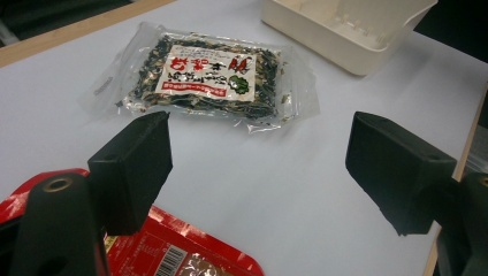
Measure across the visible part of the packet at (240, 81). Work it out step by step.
Actual size ≈ 26.9 cm
Endpoints: (111, 66), (314, 91)
Size in the image = √((314 − 111)² + (91 − 66)²) = 205 px
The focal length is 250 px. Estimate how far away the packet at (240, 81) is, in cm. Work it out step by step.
Distance = focal length × actual size ÷ size in the image = 250 × 26.9 ÷ 205 = 32.8 cm
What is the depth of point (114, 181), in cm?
7.0
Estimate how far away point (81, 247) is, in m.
0.049
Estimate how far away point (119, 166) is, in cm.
6.9
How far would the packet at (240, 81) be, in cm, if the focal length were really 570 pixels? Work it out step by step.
Distance = focal length × actual size ÷ size in the image = 570 × 26.9 ÷ 205 = 74.8 cm
